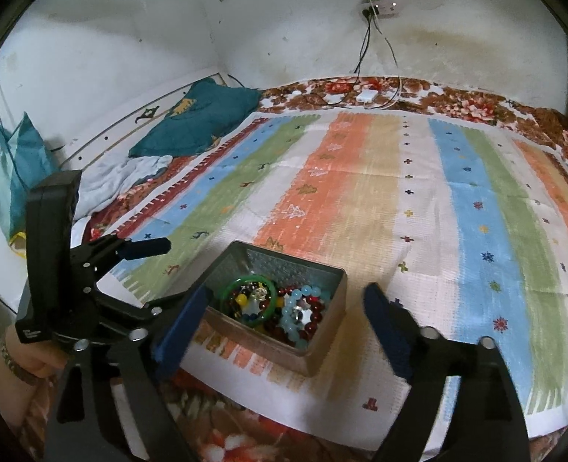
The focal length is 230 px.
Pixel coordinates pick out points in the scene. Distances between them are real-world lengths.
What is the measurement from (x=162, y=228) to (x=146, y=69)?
0.947m

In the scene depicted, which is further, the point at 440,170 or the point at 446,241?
the point at 440,170

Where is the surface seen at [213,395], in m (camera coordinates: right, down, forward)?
(-0.076, 0.175, 0.188)

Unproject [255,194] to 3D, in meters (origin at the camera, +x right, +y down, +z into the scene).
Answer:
(-0.058, -0.074, 0.454)

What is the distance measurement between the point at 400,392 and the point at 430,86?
1.086 metres

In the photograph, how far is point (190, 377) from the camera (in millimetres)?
206

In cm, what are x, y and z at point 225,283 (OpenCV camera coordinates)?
(-7.1, 6.4, 26.5)

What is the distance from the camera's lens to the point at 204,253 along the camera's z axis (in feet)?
1.152

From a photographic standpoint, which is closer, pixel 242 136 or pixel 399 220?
pixel 399 220

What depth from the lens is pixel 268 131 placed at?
73.5 centimetres

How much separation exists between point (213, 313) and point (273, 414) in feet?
0.381

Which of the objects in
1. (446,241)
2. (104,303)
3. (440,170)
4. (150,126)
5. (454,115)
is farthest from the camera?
(150,126)

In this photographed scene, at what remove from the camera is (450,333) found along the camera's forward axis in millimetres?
176

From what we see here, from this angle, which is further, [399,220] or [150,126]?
[150,126]

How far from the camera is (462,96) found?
2.000ft

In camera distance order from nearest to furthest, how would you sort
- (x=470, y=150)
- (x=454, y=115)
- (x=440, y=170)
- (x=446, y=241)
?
(x=446, y=241) → (x=440, y=170) → (x=470, y=150) → (x=454, y=115)

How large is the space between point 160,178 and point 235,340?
61.3 cm

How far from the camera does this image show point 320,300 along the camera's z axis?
0.804 feet

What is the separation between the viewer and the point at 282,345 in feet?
0.519

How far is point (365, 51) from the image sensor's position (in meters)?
0.772

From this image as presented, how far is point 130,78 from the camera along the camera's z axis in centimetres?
70.3

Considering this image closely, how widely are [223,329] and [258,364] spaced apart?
5.2 centimetres

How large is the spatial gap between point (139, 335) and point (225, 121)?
0.900 m
